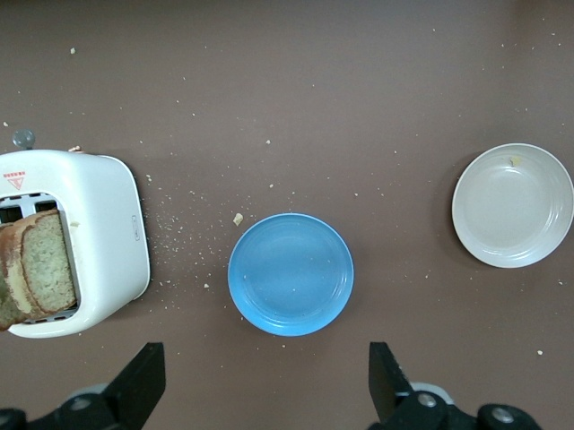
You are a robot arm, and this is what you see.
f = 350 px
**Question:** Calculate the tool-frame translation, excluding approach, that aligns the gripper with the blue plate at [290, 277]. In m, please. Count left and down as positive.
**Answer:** [-0.010, 0.067]

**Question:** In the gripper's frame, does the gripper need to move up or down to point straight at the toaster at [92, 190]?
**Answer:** up

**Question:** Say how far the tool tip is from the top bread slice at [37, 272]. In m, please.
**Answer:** 0.311

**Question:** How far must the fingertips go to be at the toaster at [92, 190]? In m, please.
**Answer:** 0.352

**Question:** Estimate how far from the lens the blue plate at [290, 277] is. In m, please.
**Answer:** 0.563

